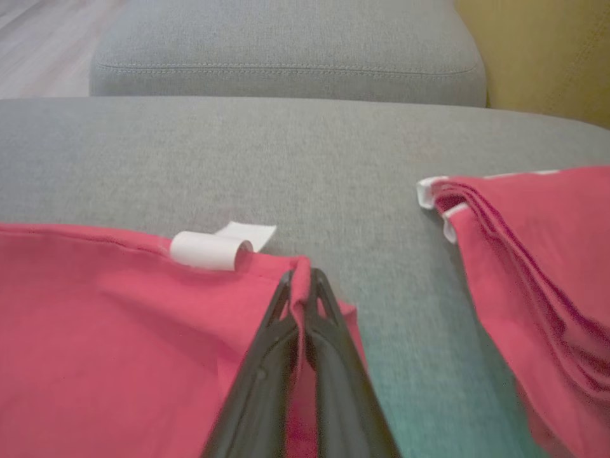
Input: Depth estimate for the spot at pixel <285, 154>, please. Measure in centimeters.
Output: 22.2 cm, roughly.
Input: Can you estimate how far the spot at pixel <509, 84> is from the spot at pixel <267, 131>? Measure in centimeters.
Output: Around 36.4 cm.
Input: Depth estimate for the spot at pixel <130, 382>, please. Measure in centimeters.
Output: About 12.0 cm.
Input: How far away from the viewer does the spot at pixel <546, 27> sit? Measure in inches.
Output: Looks like 14.3 in.
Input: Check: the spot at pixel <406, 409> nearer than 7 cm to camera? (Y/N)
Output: N
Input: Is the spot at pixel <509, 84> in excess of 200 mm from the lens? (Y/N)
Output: Y
